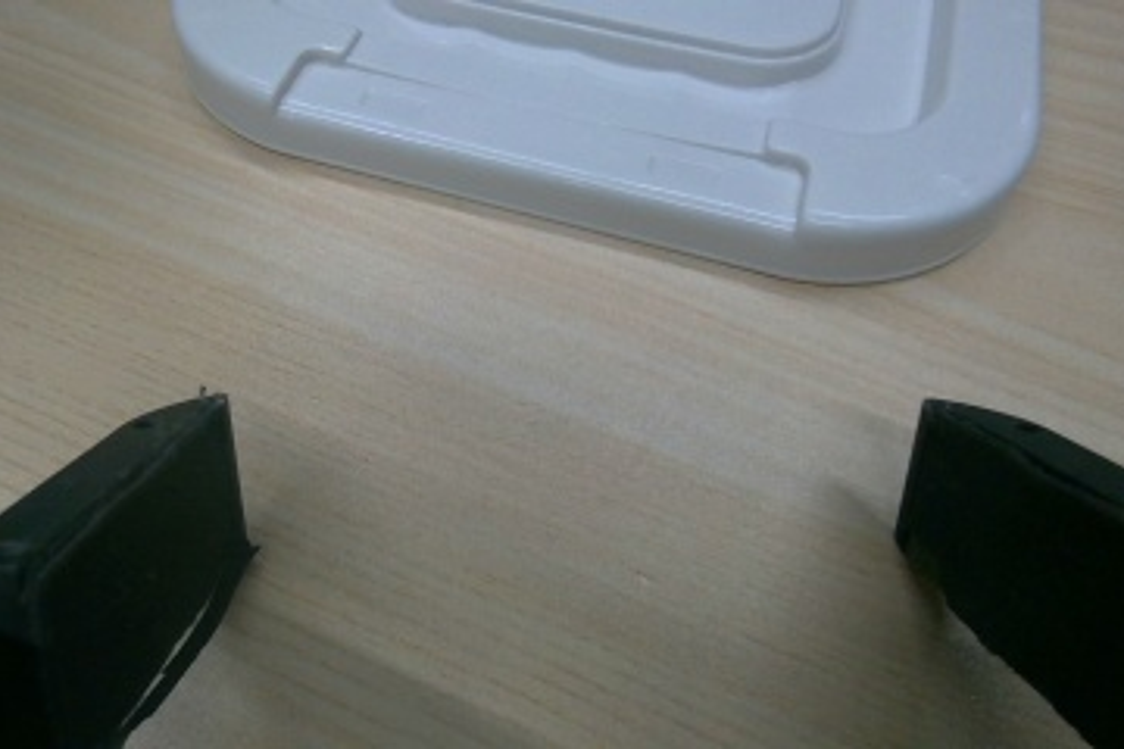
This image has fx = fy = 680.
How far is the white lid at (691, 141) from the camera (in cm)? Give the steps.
Actual size ≈ 13.9 cm
Endpoints: (254, 141), (1035, 141)
Apparent size = 1035 − 254 = 781 px
Depth = focal length × actual size / apparent size = 680 × 13.9 / 781 = 12.1 cm
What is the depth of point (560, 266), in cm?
11.8
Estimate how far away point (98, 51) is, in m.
0.145
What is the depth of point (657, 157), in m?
0.116
